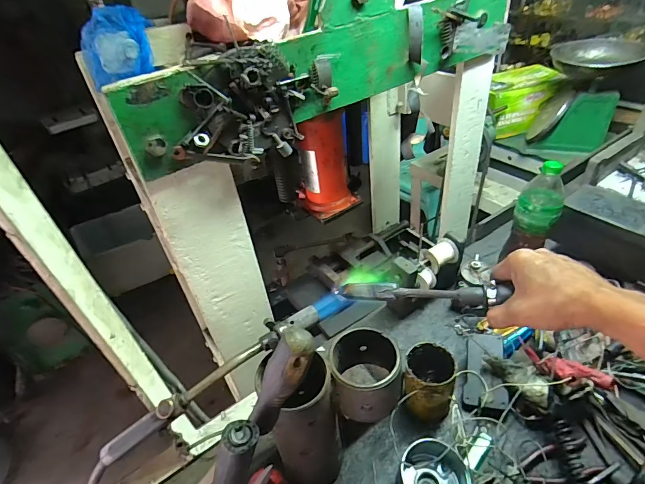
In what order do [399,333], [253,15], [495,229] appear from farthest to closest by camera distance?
[495,229], [399,333], [253,15]

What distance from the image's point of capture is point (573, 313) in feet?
1.144

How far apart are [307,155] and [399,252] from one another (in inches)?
30.43

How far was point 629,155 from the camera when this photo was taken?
1.115 meters

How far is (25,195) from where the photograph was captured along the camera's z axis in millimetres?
301

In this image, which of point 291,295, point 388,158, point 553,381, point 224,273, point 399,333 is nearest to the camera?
point 553,381

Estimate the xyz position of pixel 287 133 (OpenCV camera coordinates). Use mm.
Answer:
(-54, -167, 584)

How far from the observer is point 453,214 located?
1060 millimetres

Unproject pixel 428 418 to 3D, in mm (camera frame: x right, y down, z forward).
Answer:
(170, 282, 610)

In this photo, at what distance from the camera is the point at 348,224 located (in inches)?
109.19

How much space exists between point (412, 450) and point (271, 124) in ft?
1.710

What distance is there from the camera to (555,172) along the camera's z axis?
692mm

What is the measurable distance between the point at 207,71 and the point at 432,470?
0.640 meters

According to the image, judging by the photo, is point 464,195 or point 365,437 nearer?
point 365,437

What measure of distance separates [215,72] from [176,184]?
0.169 meters

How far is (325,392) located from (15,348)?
1.790 m

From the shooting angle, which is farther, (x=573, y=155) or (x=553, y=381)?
(x=573, y=155)

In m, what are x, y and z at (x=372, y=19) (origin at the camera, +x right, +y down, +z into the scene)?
(0.079, -0.350, 0.600)

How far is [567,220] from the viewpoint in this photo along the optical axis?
860mm

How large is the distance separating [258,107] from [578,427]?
0.694 metres

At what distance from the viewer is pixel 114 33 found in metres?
0.509

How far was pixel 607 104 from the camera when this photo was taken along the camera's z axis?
1206 millimetres

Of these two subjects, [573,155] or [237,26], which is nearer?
[237,26]
